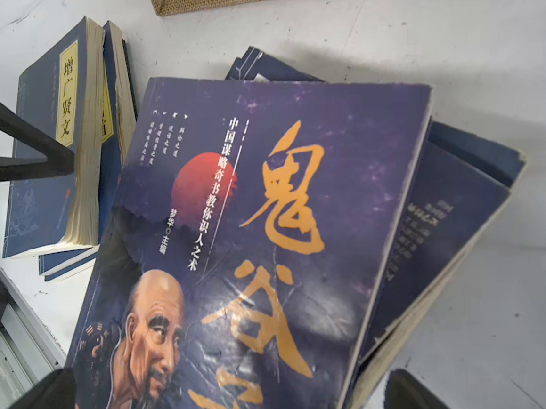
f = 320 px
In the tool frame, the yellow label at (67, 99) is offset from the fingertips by 142 mm to the left, 42 mm up and 221 mm forward.
